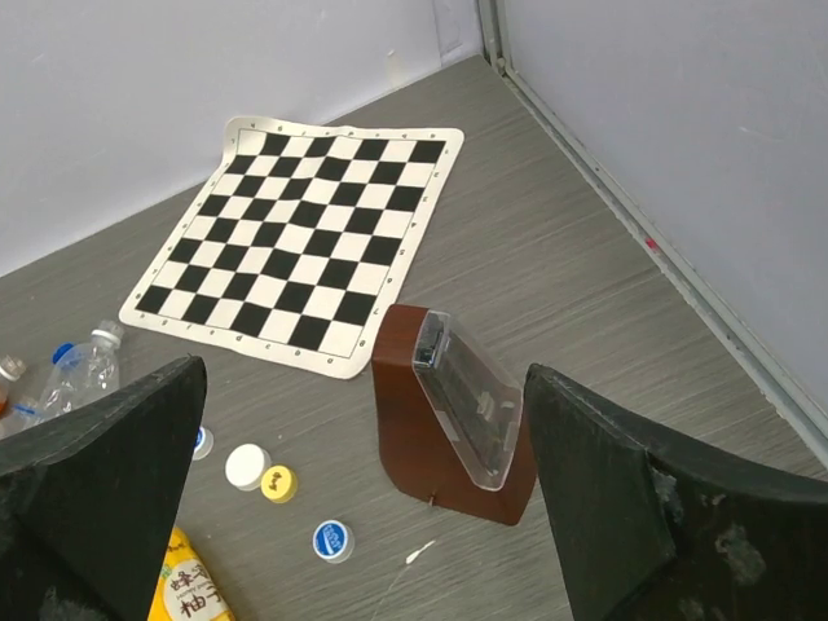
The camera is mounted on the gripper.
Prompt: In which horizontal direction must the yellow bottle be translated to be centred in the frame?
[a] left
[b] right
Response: b

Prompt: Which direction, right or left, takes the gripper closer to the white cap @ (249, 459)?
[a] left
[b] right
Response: a

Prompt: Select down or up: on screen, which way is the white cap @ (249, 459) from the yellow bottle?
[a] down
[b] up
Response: b

